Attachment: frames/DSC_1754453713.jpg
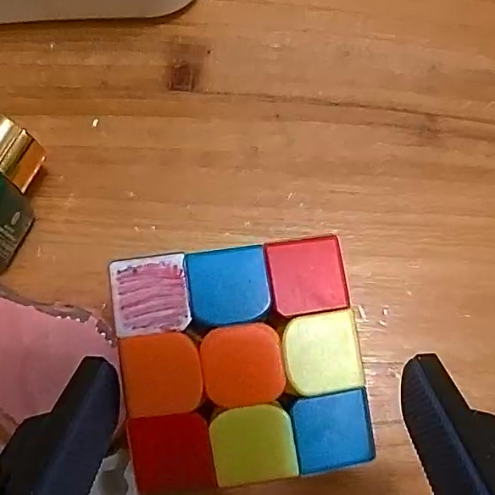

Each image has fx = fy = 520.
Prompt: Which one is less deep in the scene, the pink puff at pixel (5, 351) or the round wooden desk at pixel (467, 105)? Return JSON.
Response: {"value": "pink puff"}

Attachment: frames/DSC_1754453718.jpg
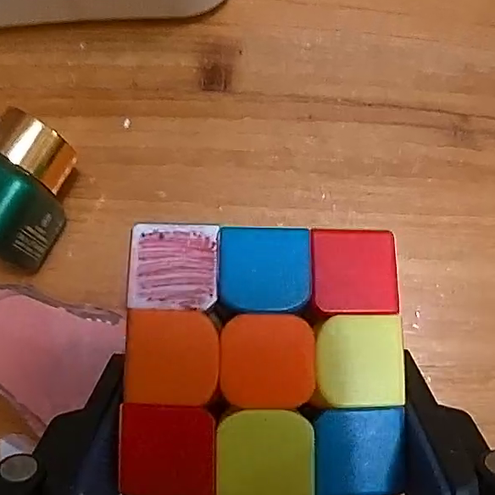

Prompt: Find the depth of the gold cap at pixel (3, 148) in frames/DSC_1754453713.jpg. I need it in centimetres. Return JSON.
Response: {"value_cm": 14.1}

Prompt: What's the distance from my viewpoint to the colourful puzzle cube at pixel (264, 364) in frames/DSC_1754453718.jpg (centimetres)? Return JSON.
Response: {"value_cm": 9.9}

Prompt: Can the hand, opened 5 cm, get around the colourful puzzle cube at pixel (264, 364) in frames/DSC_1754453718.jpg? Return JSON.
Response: {"value": true}

